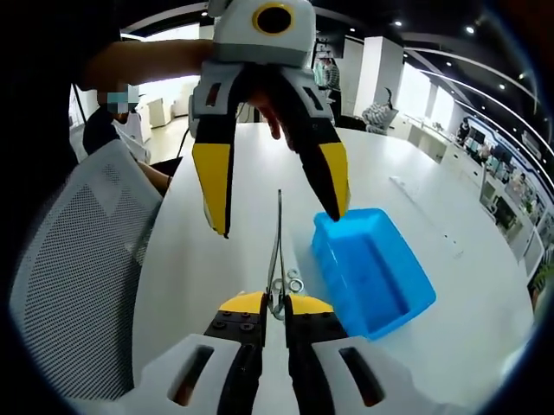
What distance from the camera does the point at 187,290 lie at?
0.627 feet

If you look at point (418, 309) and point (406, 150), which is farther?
point (406, 150)

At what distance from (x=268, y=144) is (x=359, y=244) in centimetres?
39.8

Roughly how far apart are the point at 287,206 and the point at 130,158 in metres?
0.30

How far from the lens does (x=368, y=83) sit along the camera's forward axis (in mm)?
2956

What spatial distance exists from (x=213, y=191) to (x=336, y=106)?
2553 mm

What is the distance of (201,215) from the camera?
0.29m

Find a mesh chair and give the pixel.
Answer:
[79,260]

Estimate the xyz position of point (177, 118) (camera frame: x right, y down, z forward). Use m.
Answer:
(-2.498, -2.328, 3.625)

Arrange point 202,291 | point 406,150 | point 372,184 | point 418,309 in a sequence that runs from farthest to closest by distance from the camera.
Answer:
point 406,150 > point 372,184 > point 202,291 > point 418,309

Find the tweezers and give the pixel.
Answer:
(277,251)

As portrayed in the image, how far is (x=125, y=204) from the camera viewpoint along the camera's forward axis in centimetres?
22.9

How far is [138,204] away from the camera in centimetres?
25.9

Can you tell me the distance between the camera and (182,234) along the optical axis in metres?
0.25

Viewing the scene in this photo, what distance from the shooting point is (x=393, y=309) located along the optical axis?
181 mm

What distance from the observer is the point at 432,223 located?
12.59 inches

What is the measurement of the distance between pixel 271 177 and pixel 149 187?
255 millimetres

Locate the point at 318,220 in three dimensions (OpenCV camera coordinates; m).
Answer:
(0.051, 0.011, 0.225)

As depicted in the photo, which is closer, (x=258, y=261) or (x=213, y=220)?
(x=213, y=220)
